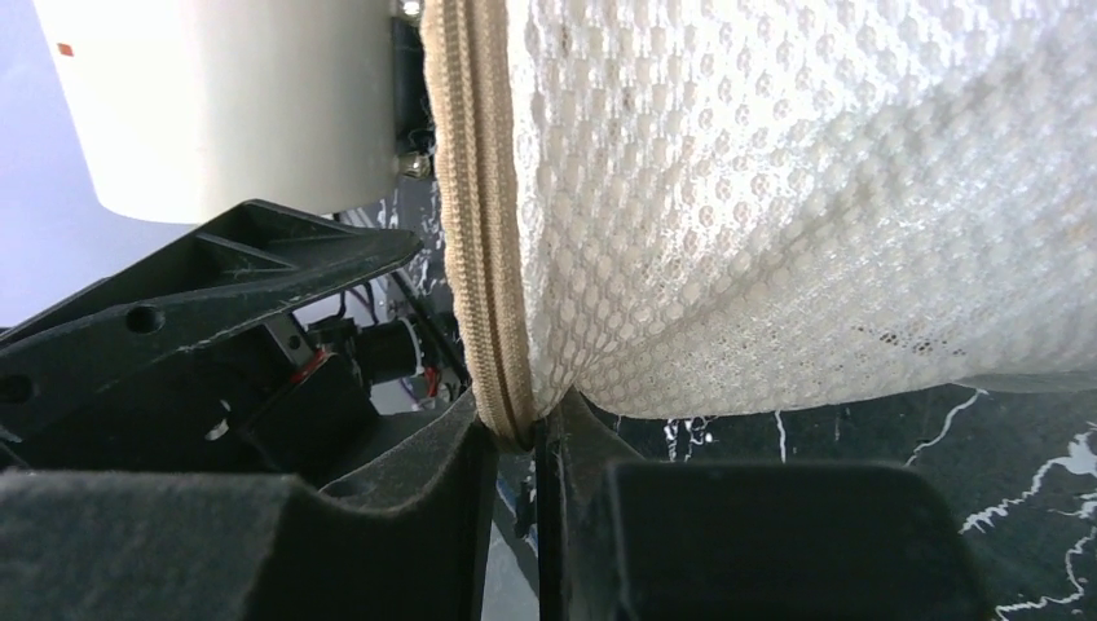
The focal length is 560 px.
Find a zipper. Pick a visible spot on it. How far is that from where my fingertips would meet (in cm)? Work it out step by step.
Where the fingertips would meet: at (518, 381), depth ≈ 14.9 cm
Zipper: at (474, 164), depth ≈ 9.0 cm
Forward = object depth - fingertip depth = 9.0 - 14.9 = -5.9 cm
Right of the fingertips ≈ -0.4 cm
Down from the fingertips ≈ -4.1 cm
Distance = √(forward² + right² + down²) = √((-5.9)² + (-0.4)² + (-4.1)²) = 7.2 cm
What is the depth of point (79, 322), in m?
0.154
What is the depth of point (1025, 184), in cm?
11.5
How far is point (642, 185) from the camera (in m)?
0.109
